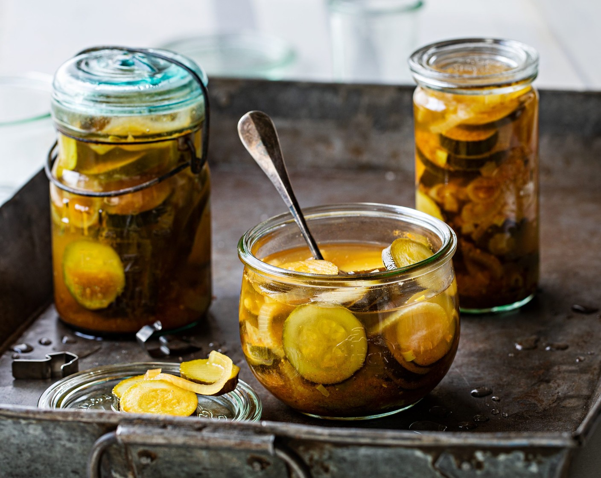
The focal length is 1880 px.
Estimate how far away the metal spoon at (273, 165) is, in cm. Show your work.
Edge pixels: (259, 111), (314, 258)
True size across the line of sight ≈ 8.4 cm
Apparent size = √((314 - 259)² + (258 - 111)²) = 157 px
Distance = focal length × true size / apparent size = 1880 × 8.4 / 157 = 100.6 cm
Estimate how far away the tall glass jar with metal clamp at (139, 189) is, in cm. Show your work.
Edge pixels: (123, 47), (129, 332)
True size across the line of sight ≈ 15.5 cm
Apparent size = √((129 - 123)² + (332 - 47)²) = 285 px
Distance = focal length × true size / apparent size = 1880 × 15.5 / 285 = 102.2 cm
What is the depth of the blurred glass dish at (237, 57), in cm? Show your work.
Edge pixels: (162, 47), (293, 48)
True size across the line of sight ≈ 11.5 cm
Apparent size = √((293 - 162)² + (48 - 47)²) = 131 px
Distance = focal length × true size / apparent size = 1880 × 11.5 / 131 = 165.0 cm
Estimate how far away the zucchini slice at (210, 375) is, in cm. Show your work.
Edge pixels: (180, 370), (238, 381)
True size across the line of sight ≈ 3.1 cm
Apparent size = √((238 - 180)² + (381 - 370)²) = 59 px
Distance = focal length × true size / apparent size = 1880 × 3.1 / 59 = 98.8 cm
